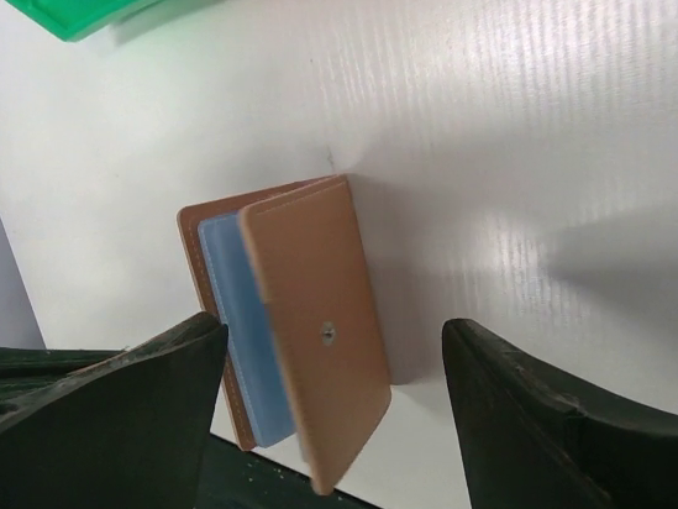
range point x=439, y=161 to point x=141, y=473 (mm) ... 143
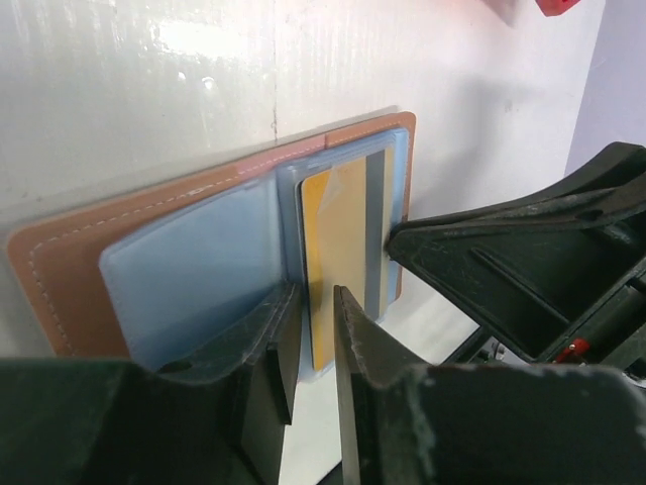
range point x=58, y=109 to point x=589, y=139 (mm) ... 607
